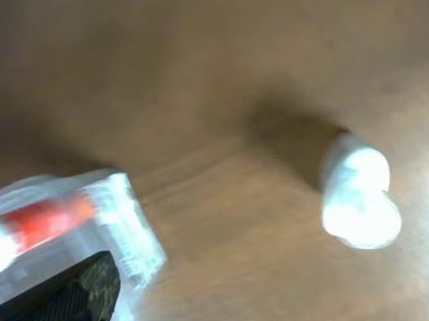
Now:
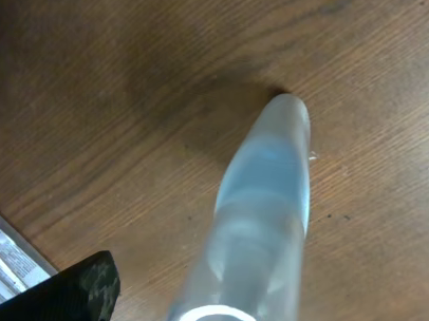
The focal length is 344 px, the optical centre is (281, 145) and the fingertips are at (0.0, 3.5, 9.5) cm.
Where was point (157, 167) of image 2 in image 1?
[251, 169]
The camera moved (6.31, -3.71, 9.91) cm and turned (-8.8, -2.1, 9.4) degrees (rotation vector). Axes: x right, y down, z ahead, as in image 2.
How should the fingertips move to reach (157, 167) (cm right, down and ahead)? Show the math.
Same point in image 1: (251, 169)
Lens distortion: small
Corrected for the turn = (251, 169) rotated by (8.8, 2.1, -9.4) degrees = (264, 120)
Disparity in x = 264 − 157 = 107 px
Pixels from centre = 264 − 281 = -17 px
Depth = (focal length × move right − pixels from centre × move ahead) / disparity = (344 × 6.31 − (-17) × 9.91) / 107 = (2170.64 − (-168.47)) / 107 = 2339.11 / 107 = 21.9 cm
Right of the camera = (x − centre x) × depth / focal length = (157 − 281) × 21.9 / 344 = -7.9 cm
Down from the camera = (y − centre y) × depth / focal length = (167 − 145) × 21.9 / 344 = 1.4 cm
Offset = (right, down, depth) − fingertips = (-7.9, 1.4, 21.9) − (0.0, 3.5, 9.5) = (-7.9, -2.1, 12.4) cm
Between the fingers? no
